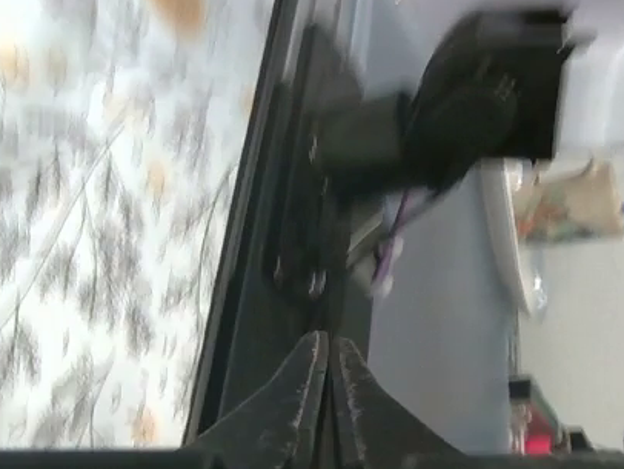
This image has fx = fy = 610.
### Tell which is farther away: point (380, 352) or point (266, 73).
point (380, 352)

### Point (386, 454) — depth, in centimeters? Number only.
7.4

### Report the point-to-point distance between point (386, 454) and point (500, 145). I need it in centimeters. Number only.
24.9

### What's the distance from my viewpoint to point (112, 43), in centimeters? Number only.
24.1

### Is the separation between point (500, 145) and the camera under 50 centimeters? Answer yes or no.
yes

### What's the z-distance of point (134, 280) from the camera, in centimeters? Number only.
22.6

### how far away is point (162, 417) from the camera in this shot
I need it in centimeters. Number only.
22.3

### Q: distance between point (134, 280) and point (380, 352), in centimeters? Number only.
21.9

